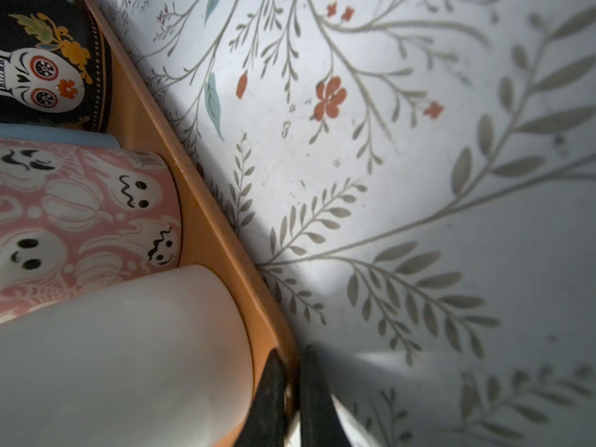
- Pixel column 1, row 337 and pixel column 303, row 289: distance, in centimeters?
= 9.6
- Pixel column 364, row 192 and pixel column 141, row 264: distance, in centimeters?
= 12.0
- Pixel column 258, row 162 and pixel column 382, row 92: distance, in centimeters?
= 5.5
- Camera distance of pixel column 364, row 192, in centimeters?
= 7.7
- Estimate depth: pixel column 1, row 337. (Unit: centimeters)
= 7.6
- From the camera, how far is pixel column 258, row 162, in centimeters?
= 10.6
